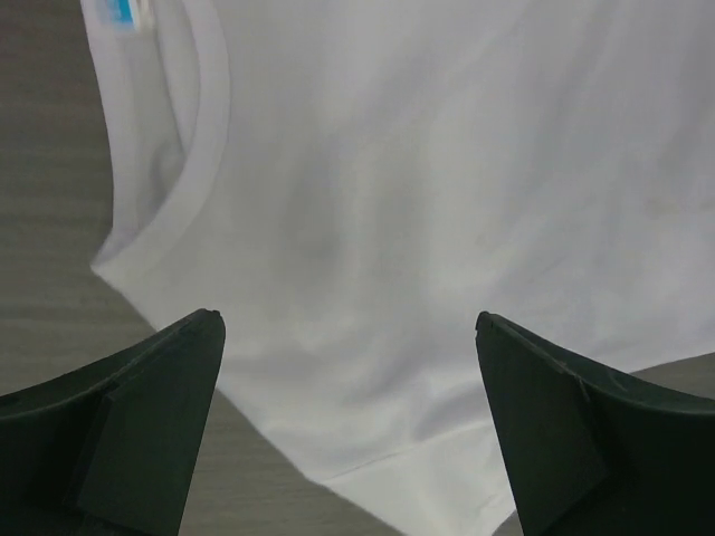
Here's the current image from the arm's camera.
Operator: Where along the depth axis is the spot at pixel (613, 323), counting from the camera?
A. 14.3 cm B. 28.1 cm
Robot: B. 28.1 cm
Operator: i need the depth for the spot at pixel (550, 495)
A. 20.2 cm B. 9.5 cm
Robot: B. 9.5 cm
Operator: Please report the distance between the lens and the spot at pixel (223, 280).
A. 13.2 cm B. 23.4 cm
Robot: B. 23.4 cm
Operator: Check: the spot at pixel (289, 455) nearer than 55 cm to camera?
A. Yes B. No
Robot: A. Yes
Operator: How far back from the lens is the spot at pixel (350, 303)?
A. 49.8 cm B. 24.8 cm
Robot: B. 24.8 cm
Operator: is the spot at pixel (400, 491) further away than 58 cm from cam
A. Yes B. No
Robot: B. No
